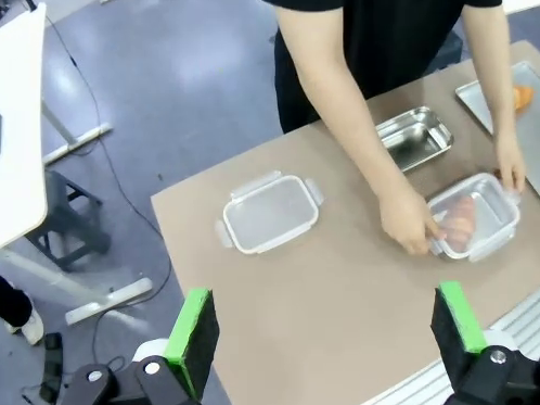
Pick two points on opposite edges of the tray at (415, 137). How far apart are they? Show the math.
Real span ≈ 12.3 cm
Edge pixels: (403, 113), (428, 160)
Apparent span = sqrt((428 - 403)^2 + (160 - 113)^2) = 53 px
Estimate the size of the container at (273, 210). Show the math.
Real span ≈ 23.4 cm
Edge pixels: (219, 237), (317, 187)
Apparent span = sqrt((317 - 219)^2 + (237 - 187)^2) = 110 px
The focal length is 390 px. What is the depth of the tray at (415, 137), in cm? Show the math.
Distance from the camera = focal length * real span / apparent span = 390 * 12.3 / 53 = 90.5 cm
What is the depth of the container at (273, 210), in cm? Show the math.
Distance from the camera = focal length * real span / apparent span = 390 * 23.4 / 110 = 83.0 cm
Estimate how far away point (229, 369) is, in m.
0.680
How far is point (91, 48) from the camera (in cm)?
239.1
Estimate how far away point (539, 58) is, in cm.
106.8
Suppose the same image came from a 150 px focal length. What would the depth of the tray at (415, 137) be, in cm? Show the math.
Distance from the camera = focal length * real span / apparent span = 150 * 12.3 / 53 = 34.8 cm
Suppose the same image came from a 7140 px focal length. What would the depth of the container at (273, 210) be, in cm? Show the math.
Distance from the camera = focal length * real span / apparent span = 7140 * 23.4 / 110 = 1518.9 cm
